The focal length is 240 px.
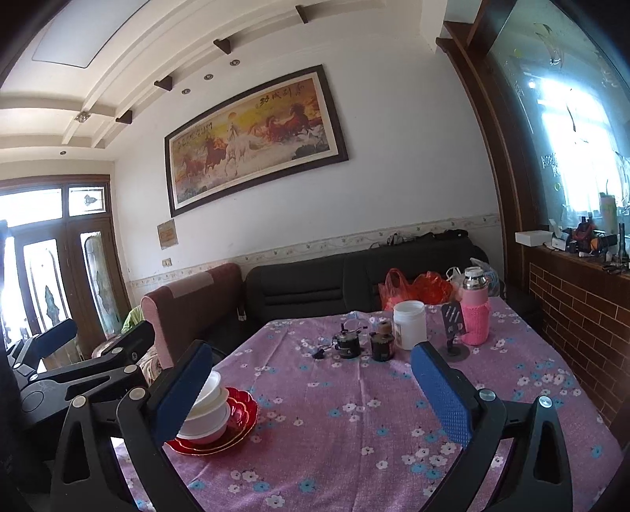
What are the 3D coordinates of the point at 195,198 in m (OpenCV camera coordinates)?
(-1.169, -0.740, 2.172)

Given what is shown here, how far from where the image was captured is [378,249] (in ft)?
5.652

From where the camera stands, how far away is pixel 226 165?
6.590ft

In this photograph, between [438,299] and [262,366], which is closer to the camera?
[262,366]

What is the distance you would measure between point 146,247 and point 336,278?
2.422 metres

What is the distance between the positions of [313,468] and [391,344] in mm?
347

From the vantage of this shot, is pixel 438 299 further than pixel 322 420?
Yes

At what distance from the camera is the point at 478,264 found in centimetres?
114.5

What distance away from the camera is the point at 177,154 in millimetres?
2136

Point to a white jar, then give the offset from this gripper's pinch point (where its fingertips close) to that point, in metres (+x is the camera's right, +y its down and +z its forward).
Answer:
(409, 325), offset (0.237, 0.093, 0.413)

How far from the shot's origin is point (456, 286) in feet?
4.026

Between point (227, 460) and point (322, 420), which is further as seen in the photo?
point (322, 420)

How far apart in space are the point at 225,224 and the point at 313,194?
2.912ft

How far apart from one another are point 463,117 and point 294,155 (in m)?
1.491

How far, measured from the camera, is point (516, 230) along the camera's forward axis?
1.231 metres

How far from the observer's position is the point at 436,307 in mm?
744

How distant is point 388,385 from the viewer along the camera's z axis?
17.47 inches

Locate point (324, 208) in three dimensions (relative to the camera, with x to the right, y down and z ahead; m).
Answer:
(0.105, -0.505, 1.886)
